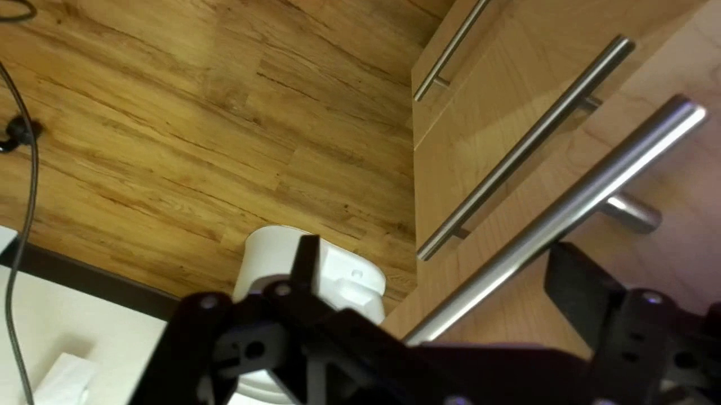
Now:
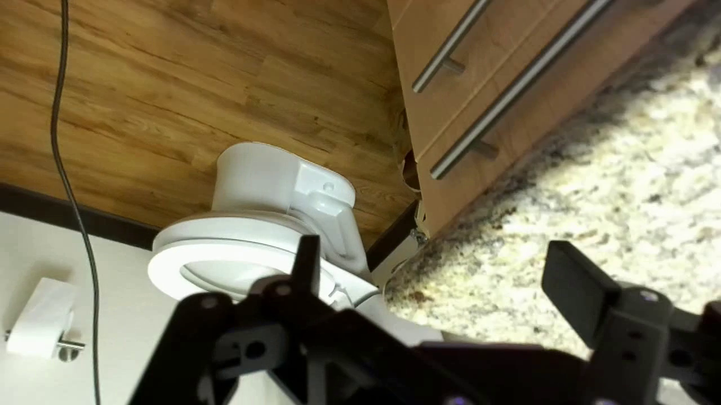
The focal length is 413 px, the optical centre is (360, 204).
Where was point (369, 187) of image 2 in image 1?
[401, 276]
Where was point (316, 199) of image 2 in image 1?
[343, 286]
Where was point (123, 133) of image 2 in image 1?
[157, 210]
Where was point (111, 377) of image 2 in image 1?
out of view
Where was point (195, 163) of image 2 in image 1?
[224, 242]
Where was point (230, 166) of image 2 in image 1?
[257, 247]
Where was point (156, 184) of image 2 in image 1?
[186, 259]
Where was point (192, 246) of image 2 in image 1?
hidden
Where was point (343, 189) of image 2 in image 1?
[373, 277]
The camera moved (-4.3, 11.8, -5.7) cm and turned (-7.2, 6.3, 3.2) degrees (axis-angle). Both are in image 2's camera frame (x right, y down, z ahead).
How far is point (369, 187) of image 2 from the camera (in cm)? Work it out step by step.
Match in image 1: (401, 276)
Lens distortion: small
Corrected for the turn = (401, 276) rotated by (7.2, -6.3, -3.2) degrees = (358, 222)
Disparity in y = 222 - 187 = 35 px
Pixels from centre = 222 - 204 = 18 px
Depth = (focal length * move down - pixels from centre * move ahead) / disparity = (413 * 11.8 - 18 * (-5.7)) / 35 = (4873.4 - (-102.6)) / 35 = 4976 / 35 = 142.2 cm
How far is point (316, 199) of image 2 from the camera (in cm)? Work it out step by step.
Match in image 1: (343, 286)
Lens distortion: small
Corrected for the turn = (343, 286) rotated by (7.2, -6.3, -3.2) degrees = (301, 236)
Disparity in y = 236 - 199 = 37 px
Pixels from centre = 236 - 204 = 32 px
Depth = (focal length * move down - pixels from centre * move ahead) / disparity = (413 * 11.8 - 32 * (-5.7)) / 37 = (4873.4 - (-182.4)) / 37 = 5055.8 / 37 = 136.6 cm
